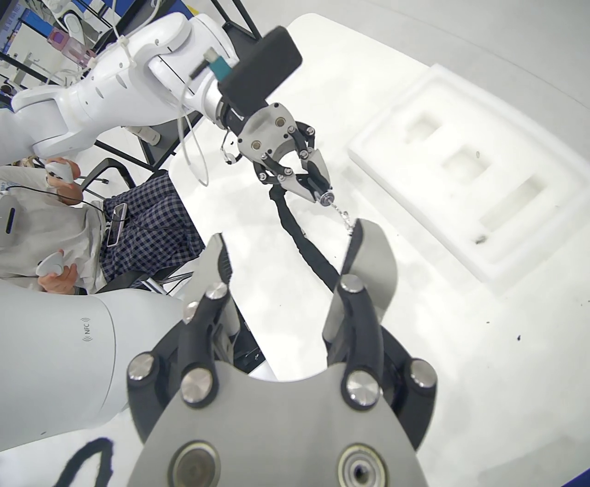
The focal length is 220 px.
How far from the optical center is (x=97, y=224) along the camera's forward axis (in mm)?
767

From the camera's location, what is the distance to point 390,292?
0.277 feet

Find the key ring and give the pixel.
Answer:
(345, 217)

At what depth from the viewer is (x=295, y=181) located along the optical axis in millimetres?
265

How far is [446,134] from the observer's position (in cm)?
34.1

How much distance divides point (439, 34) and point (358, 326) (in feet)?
4.818

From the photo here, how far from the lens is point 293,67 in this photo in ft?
0.588

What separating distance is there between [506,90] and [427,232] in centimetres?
96.8

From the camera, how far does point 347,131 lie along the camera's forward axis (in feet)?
1.452

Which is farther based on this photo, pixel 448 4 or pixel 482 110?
pixel 448 4

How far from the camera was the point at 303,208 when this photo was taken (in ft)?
1.495

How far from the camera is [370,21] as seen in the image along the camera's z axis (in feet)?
3.649

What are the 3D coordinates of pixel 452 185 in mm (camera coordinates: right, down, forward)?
(248, -75, 326)

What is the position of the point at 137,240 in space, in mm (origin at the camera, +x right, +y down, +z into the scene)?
(-494, 22, 702)

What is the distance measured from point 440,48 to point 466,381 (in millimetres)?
1312

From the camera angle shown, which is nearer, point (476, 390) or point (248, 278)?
point (476, 390)

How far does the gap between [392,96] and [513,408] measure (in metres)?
0.537

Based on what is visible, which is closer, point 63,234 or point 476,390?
point 476,390
